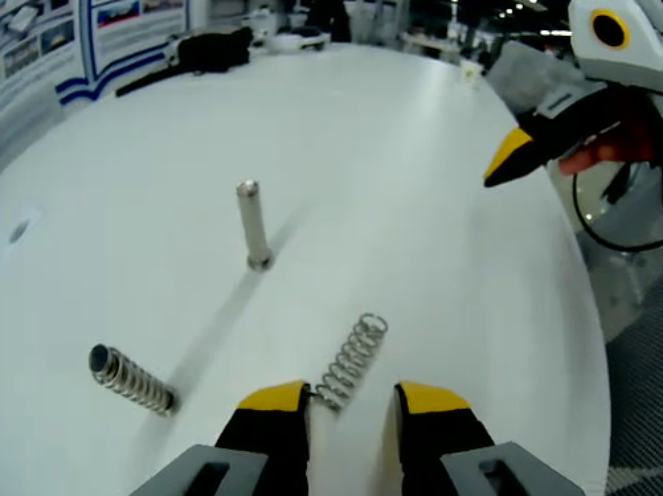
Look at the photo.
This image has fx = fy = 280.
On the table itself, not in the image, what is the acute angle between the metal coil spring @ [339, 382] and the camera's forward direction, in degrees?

27 deg

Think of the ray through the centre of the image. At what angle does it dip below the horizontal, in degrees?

47 deg

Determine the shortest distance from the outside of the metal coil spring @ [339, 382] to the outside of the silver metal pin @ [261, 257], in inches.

2.6 inches

